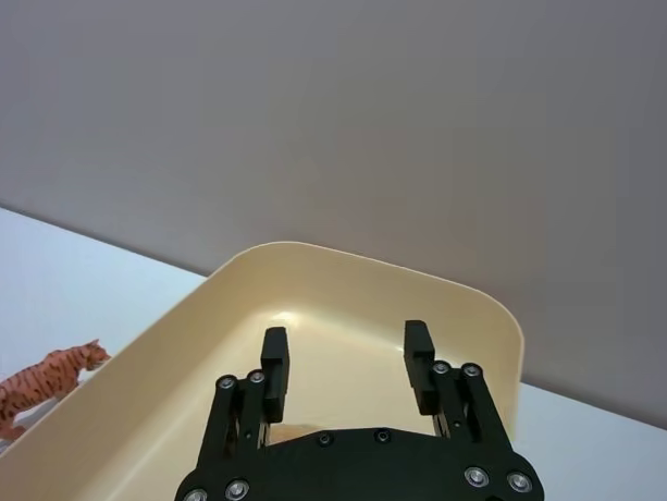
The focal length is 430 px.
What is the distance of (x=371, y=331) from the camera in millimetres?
399

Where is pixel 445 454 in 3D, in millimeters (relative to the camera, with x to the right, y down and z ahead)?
(29, 52, 109)

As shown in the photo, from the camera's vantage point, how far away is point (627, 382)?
336 millimetres

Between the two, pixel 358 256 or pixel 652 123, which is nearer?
pixel 652 123

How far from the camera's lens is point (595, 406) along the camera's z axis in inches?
13.67

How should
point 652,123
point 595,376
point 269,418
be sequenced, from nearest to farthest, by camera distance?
point 269,418 < point 652,123 < point 595,376

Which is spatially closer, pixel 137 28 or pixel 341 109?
pixel 341 109

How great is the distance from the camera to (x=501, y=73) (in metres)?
0.262

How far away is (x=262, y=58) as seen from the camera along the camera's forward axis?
0.325 meters

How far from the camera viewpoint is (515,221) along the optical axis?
1.011ft

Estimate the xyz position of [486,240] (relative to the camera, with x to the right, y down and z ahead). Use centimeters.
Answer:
(11.7, -0.8, 32.5)

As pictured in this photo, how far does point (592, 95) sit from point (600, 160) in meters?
0.041

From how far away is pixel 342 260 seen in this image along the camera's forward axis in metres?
0.382

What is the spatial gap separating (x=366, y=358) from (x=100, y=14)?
1.242ft

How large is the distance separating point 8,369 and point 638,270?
529mm

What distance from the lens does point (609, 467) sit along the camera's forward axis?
1.001ft

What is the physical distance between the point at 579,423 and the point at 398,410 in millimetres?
143

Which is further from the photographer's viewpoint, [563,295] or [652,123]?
[563,295]

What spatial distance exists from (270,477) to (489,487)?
52mm

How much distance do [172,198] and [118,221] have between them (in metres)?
0.109

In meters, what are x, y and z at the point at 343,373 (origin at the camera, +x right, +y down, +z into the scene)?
(0.009, 0.108, 0.377)

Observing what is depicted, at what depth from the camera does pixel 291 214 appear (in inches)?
15.54

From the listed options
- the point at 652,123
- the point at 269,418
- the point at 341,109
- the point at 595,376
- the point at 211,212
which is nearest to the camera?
the point at 269,418
